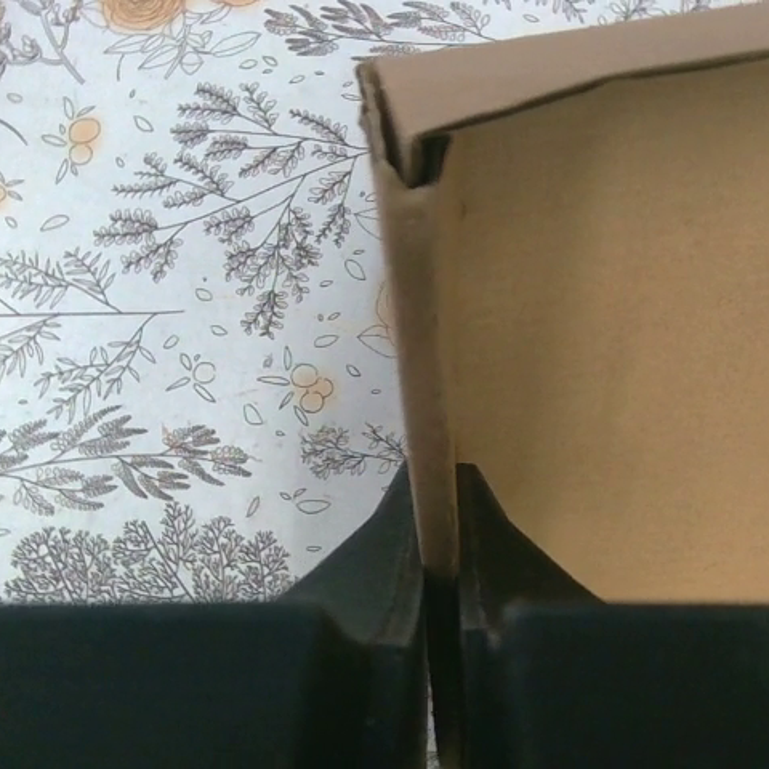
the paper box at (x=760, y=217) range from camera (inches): 5.7
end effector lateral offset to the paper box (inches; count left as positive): -2.6
